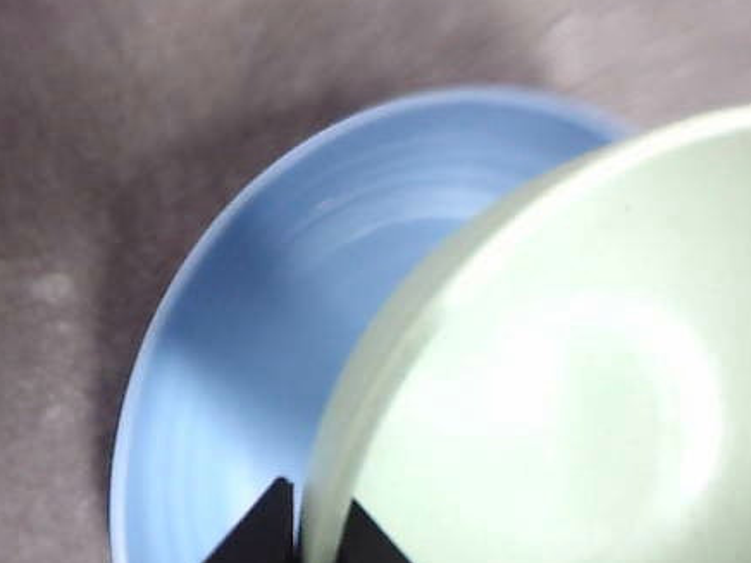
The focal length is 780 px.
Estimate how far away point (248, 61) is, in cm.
21.3
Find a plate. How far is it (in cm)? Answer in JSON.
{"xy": [262, 315], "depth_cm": 20.4}
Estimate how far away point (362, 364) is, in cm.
10.6
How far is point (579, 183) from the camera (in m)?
0.10
